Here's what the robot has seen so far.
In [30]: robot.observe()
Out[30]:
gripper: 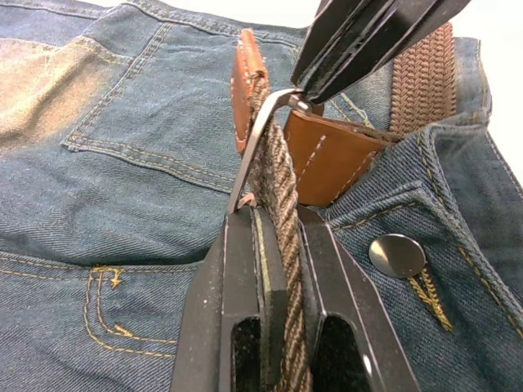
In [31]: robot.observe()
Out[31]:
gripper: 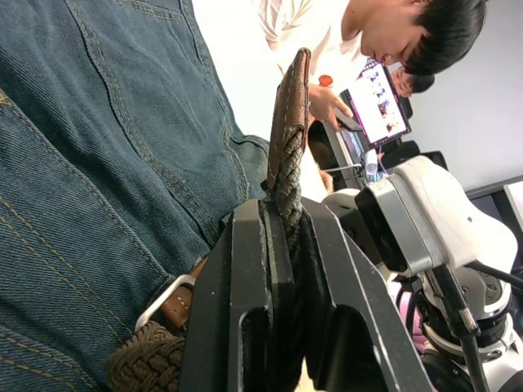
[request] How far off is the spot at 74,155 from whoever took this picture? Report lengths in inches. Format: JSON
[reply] {"estimate_in": 6.5}
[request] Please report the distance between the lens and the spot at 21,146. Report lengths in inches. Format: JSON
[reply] {"estimate_in": 5.8}
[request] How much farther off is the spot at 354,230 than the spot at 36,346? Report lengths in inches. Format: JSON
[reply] {"estimate_in": 2.0}
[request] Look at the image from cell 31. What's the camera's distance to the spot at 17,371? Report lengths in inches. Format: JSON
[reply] {"estimate_in": 4.7}
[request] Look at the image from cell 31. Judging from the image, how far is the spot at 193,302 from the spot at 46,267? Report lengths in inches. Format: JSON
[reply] {"estimate_in": 4.5}
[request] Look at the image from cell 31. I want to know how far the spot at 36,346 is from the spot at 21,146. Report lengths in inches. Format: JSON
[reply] {"estimate_in": 3.5}
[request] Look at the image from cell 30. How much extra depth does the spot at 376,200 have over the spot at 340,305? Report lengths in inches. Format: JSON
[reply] {"estimate_in": 1.6}
